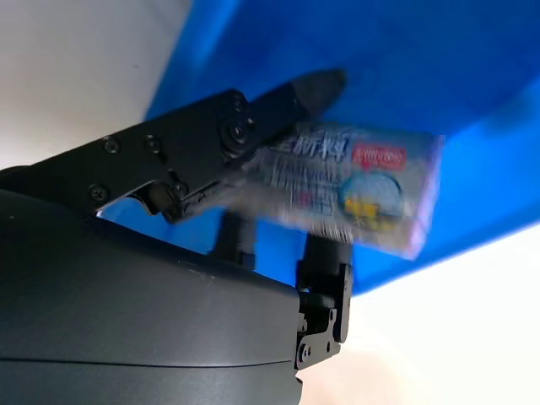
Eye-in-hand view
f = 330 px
(1) depth check: the spot at pixel x=336, y=47 beyond the spot at pixel x=34, y=20?
A. Yes
B. No
Solution: B
(2) depth check: the spot at pixel x=64, y=35 beyond the spot at pixel x=519, y=337?
A. Yes
B. No
Solution: B
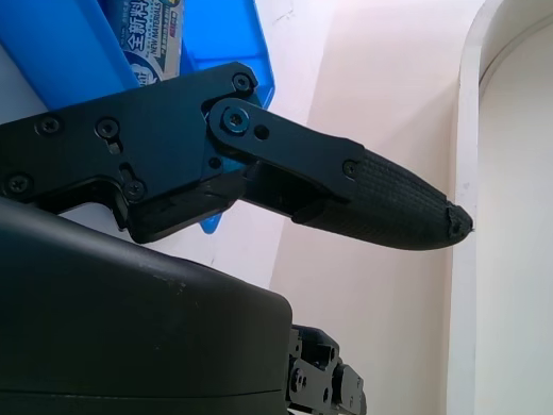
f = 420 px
(3) depth check: the spot at pixel x=348, y=172 beyond the spot at pixel x=385, y=122?
A. No
B. Yes
Solution: A
